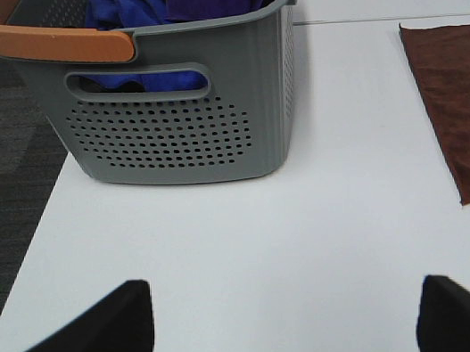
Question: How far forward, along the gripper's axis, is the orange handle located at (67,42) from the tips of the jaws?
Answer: Only counting the approach direction, the orange handle located at (67,42) is forward of the fingertip plane by 0.26 m.

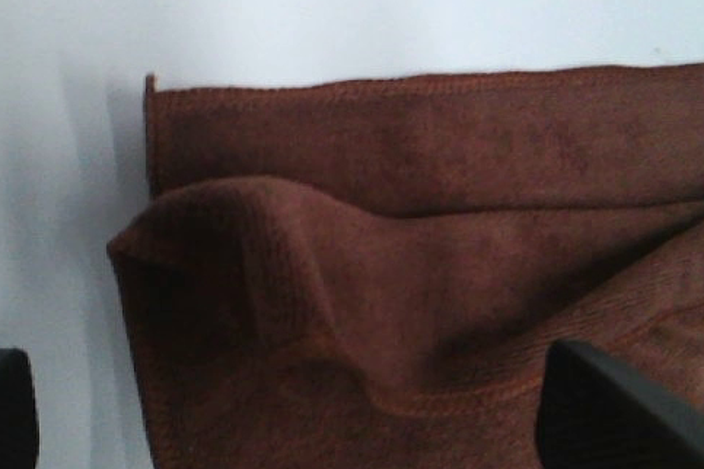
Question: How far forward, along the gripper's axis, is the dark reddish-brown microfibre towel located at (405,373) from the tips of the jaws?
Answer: Only counting the approach direction, the dark reddish-brown microfibre towel located at (405,373) is forward of the fingertip plane by 0.05 m.

